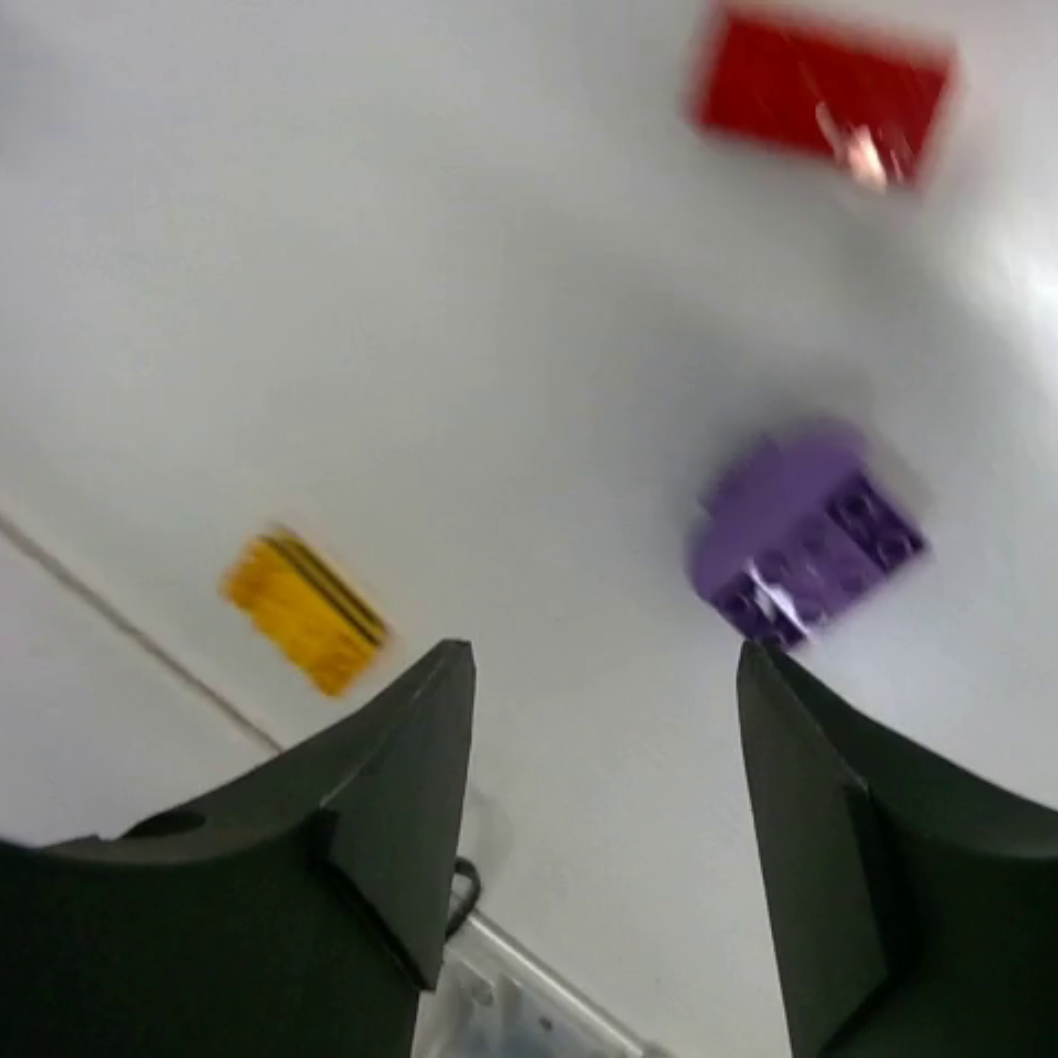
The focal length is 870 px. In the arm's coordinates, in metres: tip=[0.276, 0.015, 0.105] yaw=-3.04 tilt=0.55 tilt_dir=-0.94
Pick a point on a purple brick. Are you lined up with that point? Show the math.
Purple brick: at (803, 534)
Going straight down, the gripper lands at: (737, 451)
Offset right in the picture: about 0.025 m
Offset up in the picture: about -0.014 m
Picture right, in the arm's axes = (cos(yaw), sin(yaw)) = (cos(-3.04), sin(-3.04)) = (-0.995, -0.101)
Picture up, in the arm's axes = (-sin(yaw), cos(yaw)) = (0.101, -0.995)
Move = offset right * picture right + offset up * picture up = 0.025 * (-0.995, -0.101) + (-0.014) * (0.101, -0.995) = (-0.026, 0.011) m
Target = tip + move = (0.276, 0.015) + (-0.026, 0.011) = (0.250, 0.026) m
Distance to move = sqrt((-0.026)^2 + 0.011^2) = 0.028 m
Lined up (within 0.02 m)? 0.028 >= 0.02, so no
